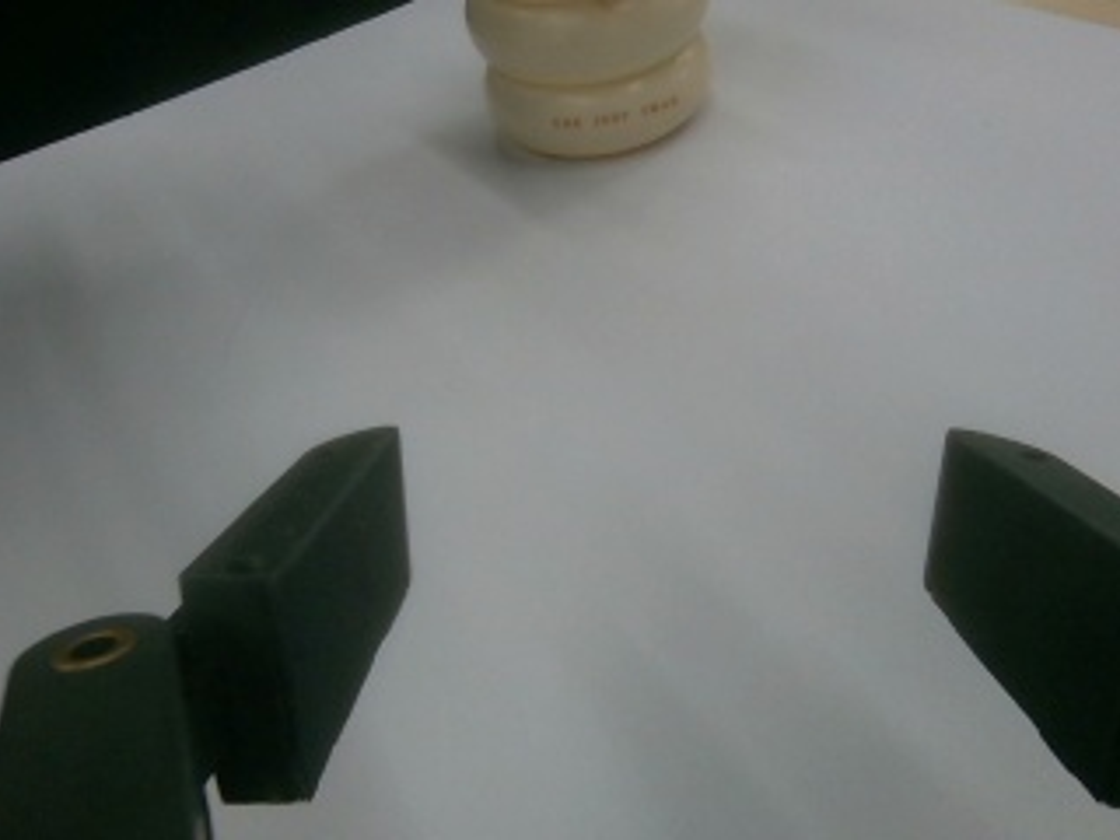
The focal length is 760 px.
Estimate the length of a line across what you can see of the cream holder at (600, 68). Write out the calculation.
Actual size ~ 9.5 cm
Edges: (488, 78), (708, 78)
Size in pixels = 708 - 488 = 220 px
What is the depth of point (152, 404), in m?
0.265
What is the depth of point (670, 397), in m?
0.234
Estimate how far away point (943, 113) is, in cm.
31.8
